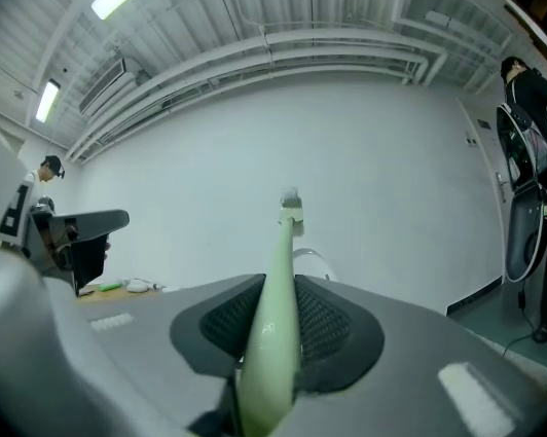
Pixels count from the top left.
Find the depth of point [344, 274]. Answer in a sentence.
It's 89.5 centimetres away.

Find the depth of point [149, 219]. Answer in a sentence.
It's 130.0 centimetres away.

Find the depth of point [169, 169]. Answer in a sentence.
It's 132.4 centimetres away.

